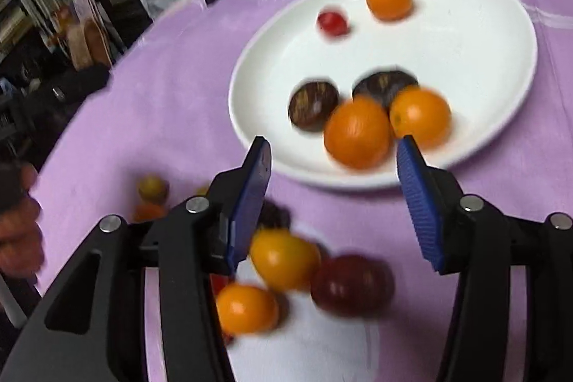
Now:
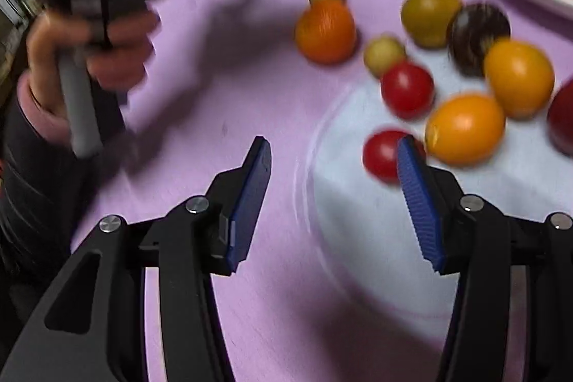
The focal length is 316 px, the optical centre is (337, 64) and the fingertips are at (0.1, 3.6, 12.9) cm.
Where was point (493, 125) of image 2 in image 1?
[258, 308]
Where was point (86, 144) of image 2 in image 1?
[16, 317]
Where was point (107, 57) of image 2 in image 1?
[0, 251]
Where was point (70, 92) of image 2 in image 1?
out of view
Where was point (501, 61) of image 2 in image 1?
[260, 253]
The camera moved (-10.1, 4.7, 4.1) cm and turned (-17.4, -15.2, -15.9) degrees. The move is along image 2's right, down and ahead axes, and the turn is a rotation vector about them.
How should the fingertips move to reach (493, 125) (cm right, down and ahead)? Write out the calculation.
Same point in image 1: (258, 308)
Lens distortion: too large to triangulate
Depth ≈ 12.7 cm
Right of the camera ≈ 7.0 cm
Down from the camera ≈ 2.7 cm
From the fingertips = (right, down, depth) - fingertips = (7.0, 2.7, 12.7) - (0.1, 3.6, 12.9) = (6.9, -0.9, -0.2) cm
Would closing now pinch that exact spot? no
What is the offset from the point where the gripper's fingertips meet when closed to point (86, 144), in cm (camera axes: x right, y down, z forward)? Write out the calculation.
Same point in image 1: (16, 317)
Lens distortion: too large to triangulate
Depth ≈ 14.9 cm
Right of the camera ≈ -16.0 cm
Down from the camera ≈ 5.1 cm
From the fingertips = (right, down, depth) - fingertips = (-16.0, 5.1, 14.9) - (0.1, 3.6, 12.9) = (-16.1, 1.5, 2.0) cm
Would closing now pinch that exact spot? no
